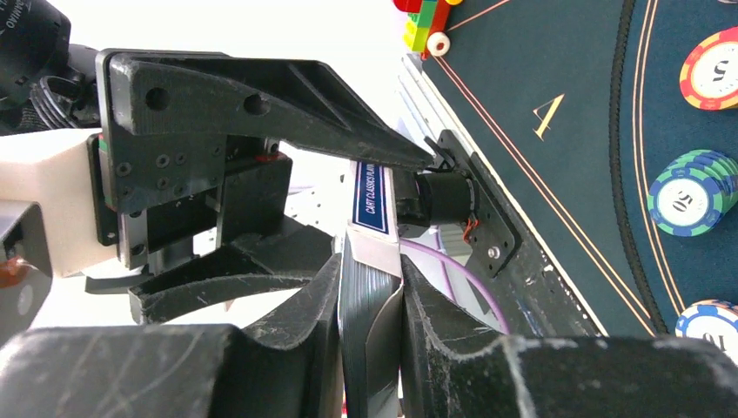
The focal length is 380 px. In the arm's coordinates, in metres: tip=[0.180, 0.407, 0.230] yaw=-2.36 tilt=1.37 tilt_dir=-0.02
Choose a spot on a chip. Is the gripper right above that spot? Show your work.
Chip: pixel (708, 76)
Where the gripper would land: (734, 257)
Offset right in the picture ≈ -0.002 m
Offset up in the picture ≈ 0.099 m
Picture right, in the arm's axes = (cos(yaw), sin(yaw)) = (cos(-2.36), sin(-2.36)) = (-0.710, -0.704)
Picture up, in the arm's axes = (-sin(yaw), cos(yaw)) = (0.704, -0.710)
Move = offset right × picture right + offset up × picture up = -0.002 × (-0.710, -0.704) + 0.099 × (0.704, -0.710) = (0.071, -0.069) m
New position = tip + move = (0.180, 0.407) + (0.071, -0.069) = (0.251, 0.338) m
Distance to move = √(0.071² + (-0.069)²) = 0.099 m
Lined up (within 0.02 m)? 0.099 ≥ 0.02, so no
